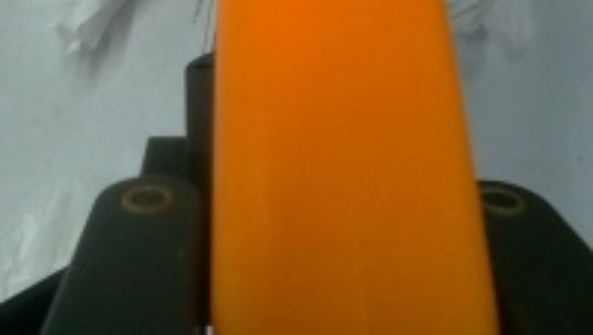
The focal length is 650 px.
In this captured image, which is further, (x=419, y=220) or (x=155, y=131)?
(x=155, y=131)

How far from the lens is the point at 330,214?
0.07m

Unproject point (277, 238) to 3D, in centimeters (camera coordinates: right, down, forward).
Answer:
(-0.2, 0.8, 6.9)

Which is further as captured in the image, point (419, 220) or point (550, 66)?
point (550, 66)

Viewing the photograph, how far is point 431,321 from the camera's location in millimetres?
66

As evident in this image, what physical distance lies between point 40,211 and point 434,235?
12.3 cm

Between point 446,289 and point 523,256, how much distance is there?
14mm

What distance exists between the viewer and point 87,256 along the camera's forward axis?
72 millimetres

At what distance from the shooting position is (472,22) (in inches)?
7.20

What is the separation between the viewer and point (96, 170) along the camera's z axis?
16.5 centimetres

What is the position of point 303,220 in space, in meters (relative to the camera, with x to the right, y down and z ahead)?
(0.001, 0.006, 0.069)

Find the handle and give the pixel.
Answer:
(339, 152)

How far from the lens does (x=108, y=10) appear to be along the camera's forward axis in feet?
0.54

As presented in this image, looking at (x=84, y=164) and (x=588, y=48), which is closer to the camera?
(x=84, y=164)

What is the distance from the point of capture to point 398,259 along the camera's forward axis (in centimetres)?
6.8

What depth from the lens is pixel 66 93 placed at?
168mm

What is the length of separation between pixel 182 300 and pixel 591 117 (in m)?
0.15
